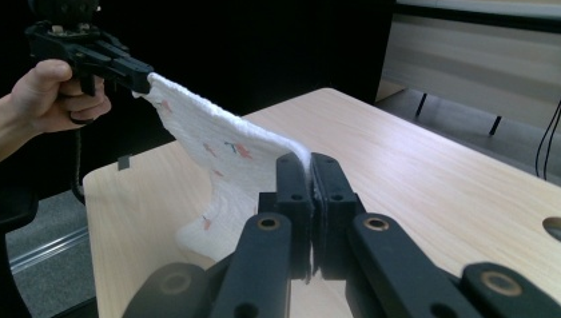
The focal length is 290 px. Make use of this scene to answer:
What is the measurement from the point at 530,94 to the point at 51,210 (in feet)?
7.59

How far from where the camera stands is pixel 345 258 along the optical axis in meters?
0.08

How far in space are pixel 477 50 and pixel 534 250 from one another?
4.331 feet

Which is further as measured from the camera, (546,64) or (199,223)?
(546,64)

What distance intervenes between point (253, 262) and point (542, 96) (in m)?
1.61

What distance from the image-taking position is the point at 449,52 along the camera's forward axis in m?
1.45

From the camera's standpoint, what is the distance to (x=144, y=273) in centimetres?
35.5

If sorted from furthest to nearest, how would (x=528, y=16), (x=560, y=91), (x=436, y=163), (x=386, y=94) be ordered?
(x=386, y=94) > (x=560, y=91) > (x=528, y=16) > (x=436, y=163)

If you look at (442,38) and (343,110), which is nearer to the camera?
(343,110)

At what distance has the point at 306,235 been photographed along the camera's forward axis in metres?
0.08

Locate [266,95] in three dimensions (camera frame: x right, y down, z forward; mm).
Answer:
(-65, -295, 1350)

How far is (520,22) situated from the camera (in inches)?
36.65

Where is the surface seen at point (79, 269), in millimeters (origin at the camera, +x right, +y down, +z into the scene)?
(-817, 448, 1166)

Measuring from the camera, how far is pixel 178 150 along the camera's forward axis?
0.58 m

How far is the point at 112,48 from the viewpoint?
310 millimetres

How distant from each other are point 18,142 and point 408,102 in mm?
2119

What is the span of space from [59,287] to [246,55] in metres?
1.18

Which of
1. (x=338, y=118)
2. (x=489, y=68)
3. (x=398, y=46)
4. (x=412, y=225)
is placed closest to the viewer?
(x=412, y=225)

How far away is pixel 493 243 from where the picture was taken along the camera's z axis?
353mm

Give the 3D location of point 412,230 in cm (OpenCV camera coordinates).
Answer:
(17.1, 9.3, 37.7)

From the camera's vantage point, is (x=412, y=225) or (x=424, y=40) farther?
(x=424, y=40)

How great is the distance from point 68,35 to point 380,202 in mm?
428

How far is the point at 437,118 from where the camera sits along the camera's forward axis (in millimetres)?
1840
